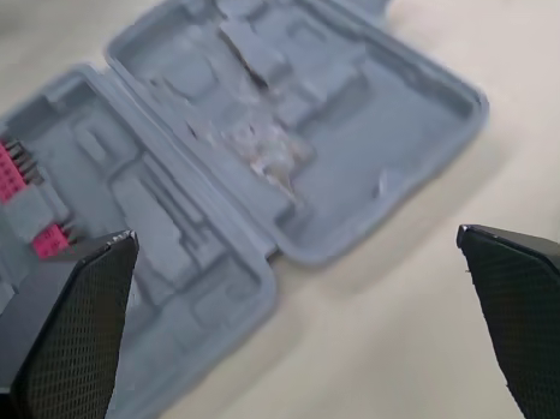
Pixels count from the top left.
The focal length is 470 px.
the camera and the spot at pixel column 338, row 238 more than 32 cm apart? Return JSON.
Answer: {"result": false}
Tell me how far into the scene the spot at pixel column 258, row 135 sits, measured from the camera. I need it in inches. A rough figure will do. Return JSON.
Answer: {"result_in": 10}
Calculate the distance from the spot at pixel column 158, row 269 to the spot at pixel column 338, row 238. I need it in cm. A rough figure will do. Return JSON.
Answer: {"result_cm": 8}
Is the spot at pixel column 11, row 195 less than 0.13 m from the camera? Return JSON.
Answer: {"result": false}
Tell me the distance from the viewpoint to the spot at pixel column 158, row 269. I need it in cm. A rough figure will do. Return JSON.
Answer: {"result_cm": 21}
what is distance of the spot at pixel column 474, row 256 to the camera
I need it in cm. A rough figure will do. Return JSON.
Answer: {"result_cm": 10}
